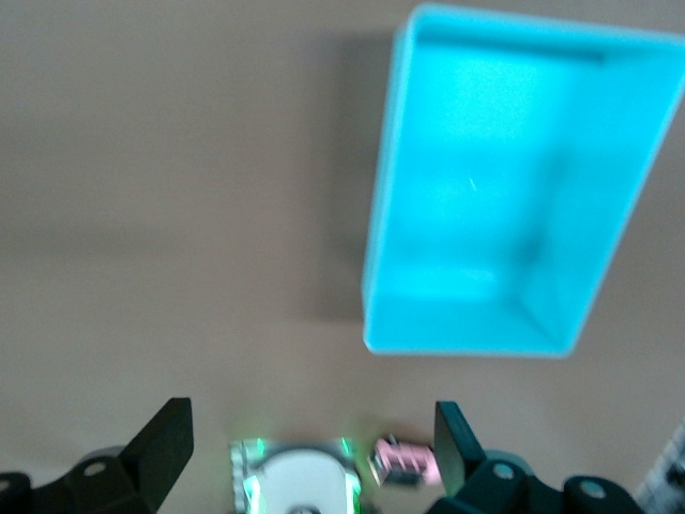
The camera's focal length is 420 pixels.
Operator: Along the gripper's pointing direction, how far is the fingertip plane from the turquoise bin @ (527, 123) (cm)?
Robot: 30.7 centimetres
Operator: Is the gripper currently to the right of the turquoise bin, so that it must move left?
Robot: nope
Operator: How far above or below the gripper's pointing line is the turquoise bin in the wrist camera image (cm)?
Robot: up 17.3 centimetres
